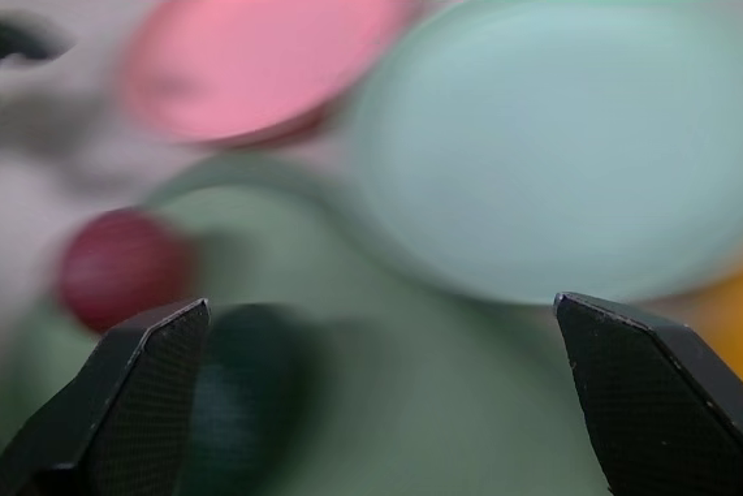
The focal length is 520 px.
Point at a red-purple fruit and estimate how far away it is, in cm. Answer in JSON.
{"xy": [119, 267], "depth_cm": 21.6}
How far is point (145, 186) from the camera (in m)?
0.31
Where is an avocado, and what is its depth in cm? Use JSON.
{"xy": [241, 405], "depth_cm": 17.1}
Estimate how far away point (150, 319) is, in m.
0.08
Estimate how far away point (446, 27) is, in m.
0.28
